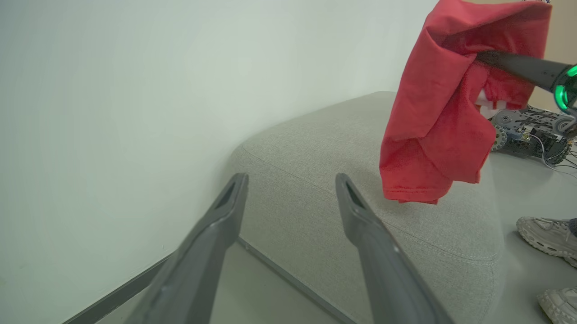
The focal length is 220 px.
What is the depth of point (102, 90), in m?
0.310
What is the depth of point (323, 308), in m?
0.517
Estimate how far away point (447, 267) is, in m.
0.297
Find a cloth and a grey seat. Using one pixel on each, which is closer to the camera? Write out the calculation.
Cloth: at (439, 134), depth ≈ 25.1 cm
Grey seat: at (323, 144), depth ≈ 46.7 cm
Depths: 25.1 < 46.7
Answer: cloth
